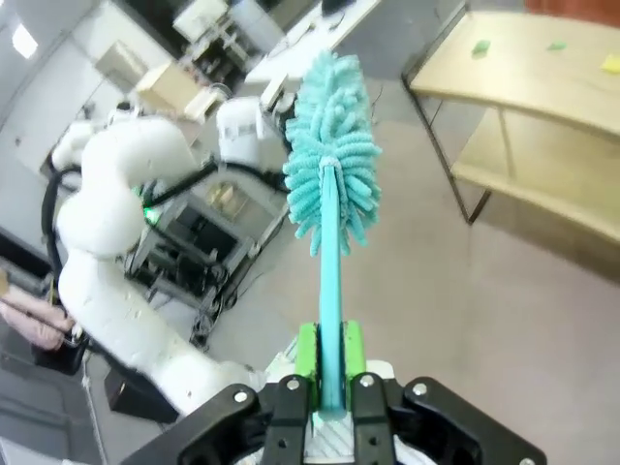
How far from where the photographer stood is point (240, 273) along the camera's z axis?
2.377 m

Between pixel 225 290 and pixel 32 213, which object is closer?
pixel 225 290

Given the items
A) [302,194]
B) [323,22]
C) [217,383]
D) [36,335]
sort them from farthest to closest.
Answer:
[36,335] > [323,22] > [217,383] > [302,194]

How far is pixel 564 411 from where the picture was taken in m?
0.388

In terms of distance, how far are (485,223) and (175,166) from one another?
589mm

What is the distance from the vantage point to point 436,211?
2.321 feet

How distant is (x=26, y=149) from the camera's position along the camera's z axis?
13.161 ft

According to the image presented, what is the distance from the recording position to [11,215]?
4.078m

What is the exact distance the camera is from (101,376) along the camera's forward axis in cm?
289.7

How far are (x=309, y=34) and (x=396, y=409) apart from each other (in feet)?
6.261

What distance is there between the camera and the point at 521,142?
47.6 centimetres

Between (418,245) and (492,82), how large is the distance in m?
0.409

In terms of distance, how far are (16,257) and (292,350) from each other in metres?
5.387

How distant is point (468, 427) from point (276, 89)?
65.3 centimetres

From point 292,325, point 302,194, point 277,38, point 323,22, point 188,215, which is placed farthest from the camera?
point 277,38

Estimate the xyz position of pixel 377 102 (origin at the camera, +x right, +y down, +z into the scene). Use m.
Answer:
(0.513, -1.041, 2.447)

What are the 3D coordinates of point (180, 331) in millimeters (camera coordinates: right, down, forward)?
(-857, 605, 2189)

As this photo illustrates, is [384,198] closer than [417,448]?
No

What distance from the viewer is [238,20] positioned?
3.902 meters

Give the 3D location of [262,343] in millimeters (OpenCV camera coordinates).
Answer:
(-270, 590, 1960)

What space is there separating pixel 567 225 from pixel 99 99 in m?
5.966

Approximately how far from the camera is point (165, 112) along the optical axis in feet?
6.894
